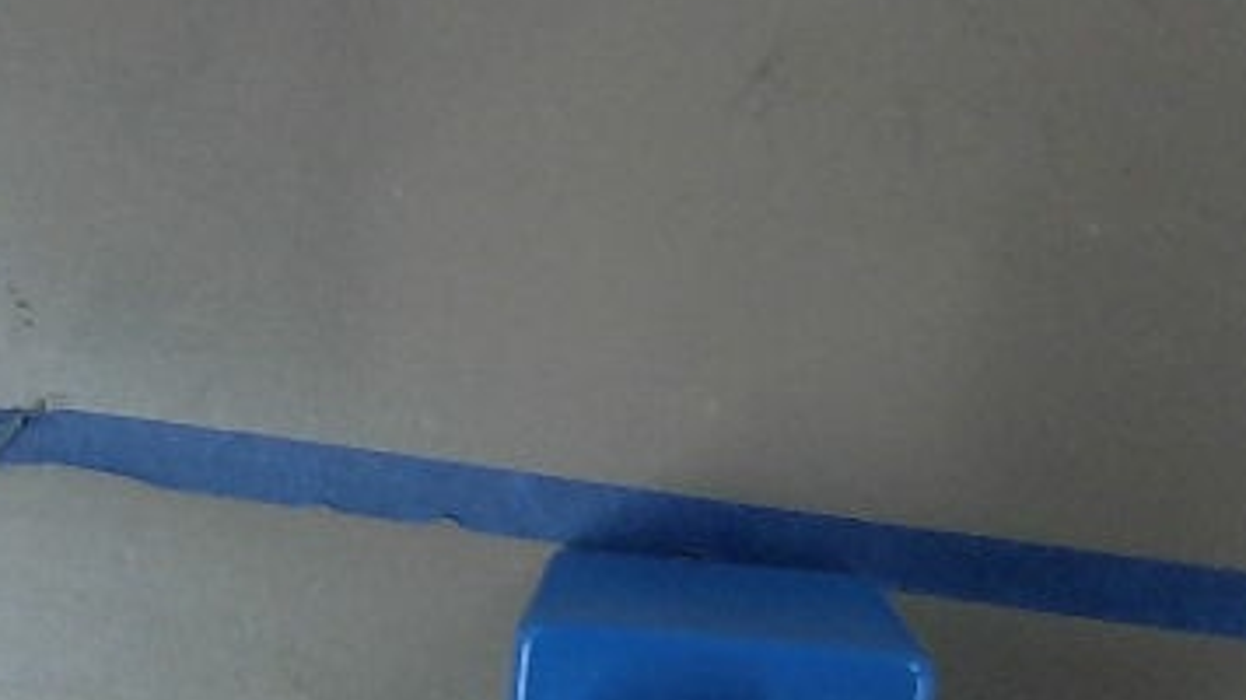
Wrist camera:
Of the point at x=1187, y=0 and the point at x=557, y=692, the point at x=557, y=692 is higher.
